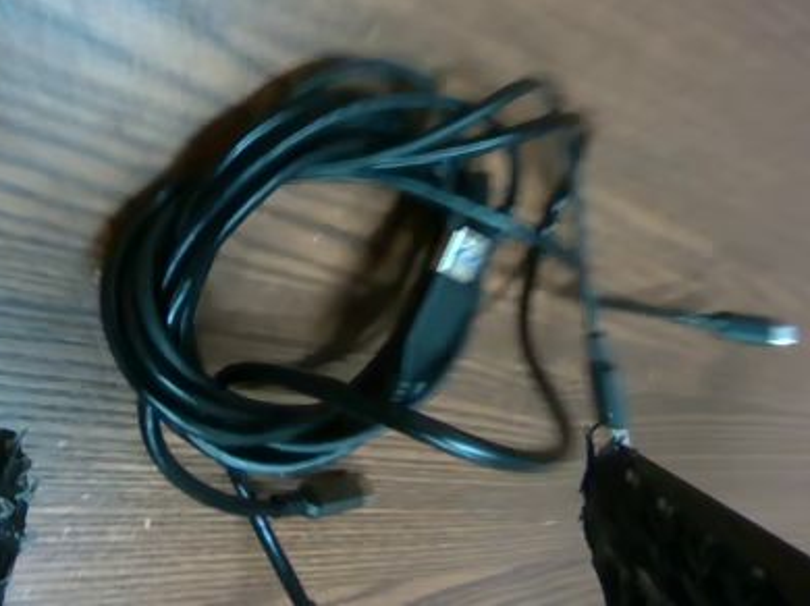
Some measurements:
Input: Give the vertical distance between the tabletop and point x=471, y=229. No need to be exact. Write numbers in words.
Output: twenty-five millimetres
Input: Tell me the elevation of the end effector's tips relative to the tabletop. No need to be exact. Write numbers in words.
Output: eighty-four millimetres
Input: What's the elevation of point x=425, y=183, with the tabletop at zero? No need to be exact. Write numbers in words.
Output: sixteen millimetres
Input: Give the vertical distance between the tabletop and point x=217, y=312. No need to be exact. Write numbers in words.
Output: zero millimetres
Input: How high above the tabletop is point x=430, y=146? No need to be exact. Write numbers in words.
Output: nineteen millimetres
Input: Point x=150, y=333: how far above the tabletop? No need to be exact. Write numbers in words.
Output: sixteen millimetres
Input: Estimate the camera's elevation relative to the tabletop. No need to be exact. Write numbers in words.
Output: one hundred fifty-two millimetres
